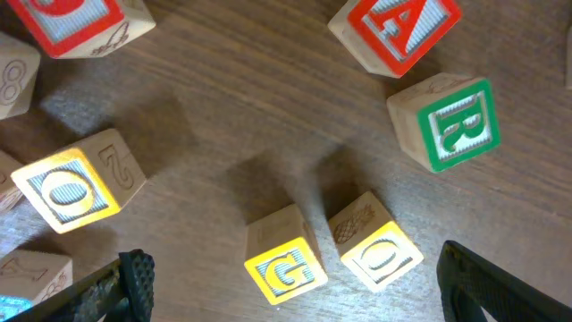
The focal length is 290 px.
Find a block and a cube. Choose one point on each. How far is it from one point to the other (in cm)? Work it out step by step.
Block: at (282, 264), depth: about 13.3 cm
Cube: at (380, 255), depth: about 13.5 cm
Offset in the image plane: about 4.6 cm
Depth offset = 13.5 - 13.3 = 0.2 cm
Straight-line distance = sqrt(offset in the image plane^2 + depth offset^2) = sqrt(4.6^2 + 0.2^2) = 4.6 cm
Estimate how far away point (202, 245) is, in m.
0.16
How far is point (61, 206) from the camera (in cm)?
11.6
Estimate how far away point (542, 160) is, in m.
0.16
